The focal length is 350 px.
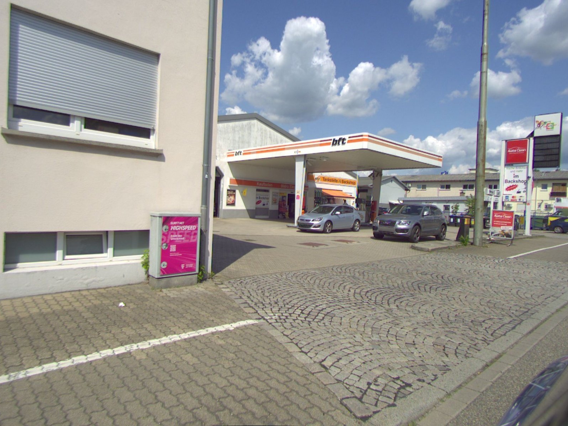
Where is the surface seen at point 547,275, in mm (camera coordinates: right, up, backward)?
(6511, -1488, -9285)

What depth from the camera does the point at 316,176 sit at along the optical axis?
33.7 m

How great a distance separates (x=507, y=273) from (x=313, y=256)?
4694 millimetres

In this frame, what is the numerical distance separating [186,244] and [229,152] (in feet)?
70.2

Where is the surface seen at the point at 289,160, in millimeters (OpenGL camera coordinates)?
(347, 3551, -24708)

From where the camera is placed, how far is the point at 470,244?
48.2 feet

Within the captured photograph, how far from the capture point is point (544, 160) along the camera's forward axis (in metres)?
22.9

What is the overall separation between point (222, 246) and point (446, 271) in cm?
611

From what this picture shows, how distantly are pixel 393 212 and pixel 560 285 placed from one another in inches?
331

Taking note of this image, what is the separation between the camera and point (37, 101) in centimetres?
441

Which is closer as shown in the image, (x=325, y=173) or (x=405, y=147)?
(x=405, y=147)

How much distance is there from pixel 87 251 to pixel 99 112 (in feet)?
6.52

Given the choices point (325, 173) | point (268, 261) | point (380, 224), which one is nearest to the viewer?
point (268, 261)

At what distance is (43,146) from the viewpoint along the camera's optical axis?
4429 millimetres

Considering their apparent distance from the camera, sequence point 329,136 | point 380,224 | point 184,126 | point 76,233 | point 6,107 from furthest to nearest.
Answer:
point 329,136 → point 380,224 → point 184,126 → point 76,233 → point 6,107

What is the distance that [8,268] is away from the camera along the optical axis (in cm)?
431

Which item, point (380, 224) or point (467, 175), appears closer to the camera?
point (380, 224)

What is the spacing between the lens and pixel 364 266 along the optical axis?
855 cm

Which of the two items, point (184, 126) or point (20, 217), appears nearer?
point (20, 217)

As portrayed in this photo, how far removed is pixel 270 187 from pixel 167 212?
957 inches

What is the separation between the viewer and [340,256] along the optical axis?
33.5ft

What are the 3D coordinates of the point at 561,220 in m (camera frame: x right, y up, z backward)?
(23.14, -0.61, -31.36)

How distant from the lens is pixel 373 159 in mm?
22560
